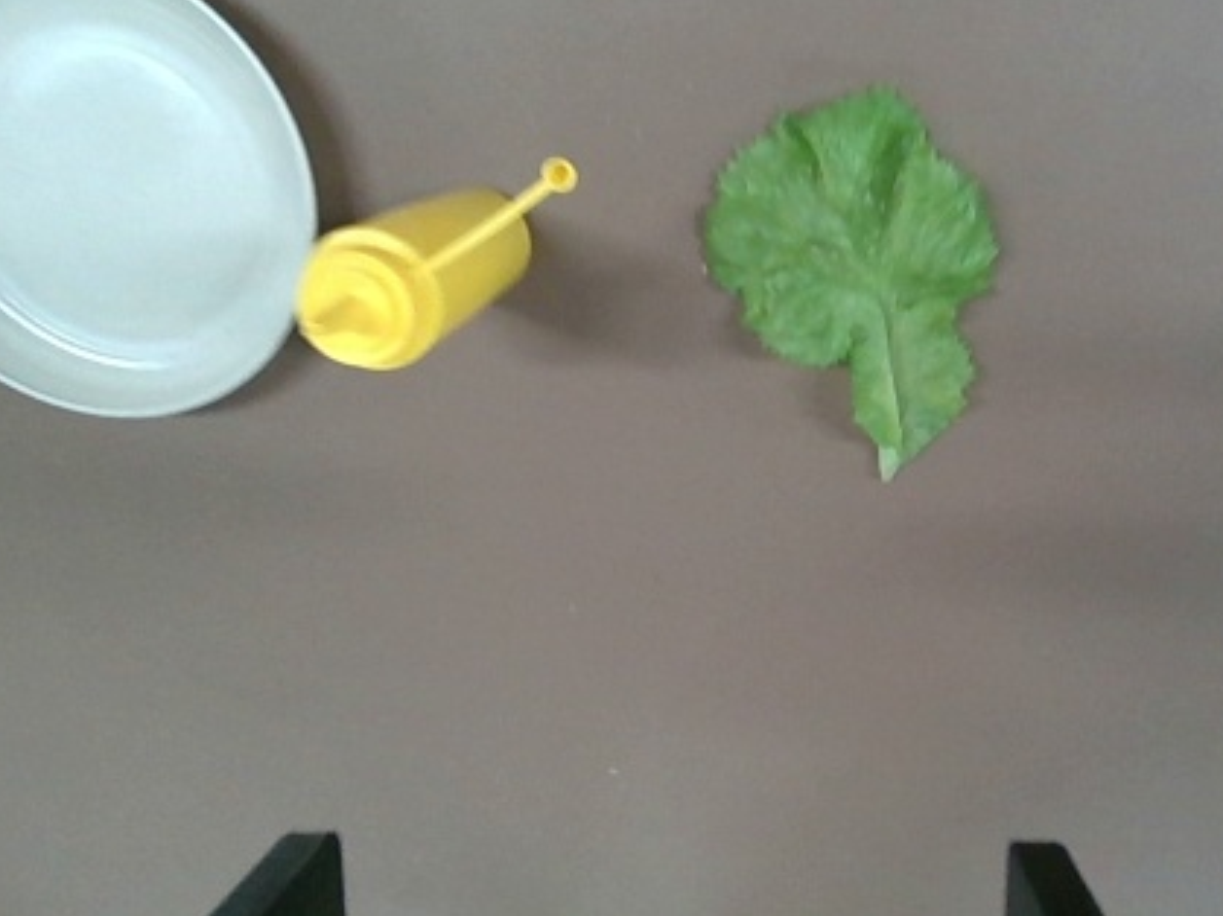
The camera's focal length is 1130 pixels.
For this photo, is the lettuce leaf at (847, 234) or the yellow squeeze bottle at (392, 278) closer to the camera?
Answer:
The yellow squeeze bottle
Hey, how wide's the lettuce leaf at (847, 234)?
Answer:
~14.0 centimetres
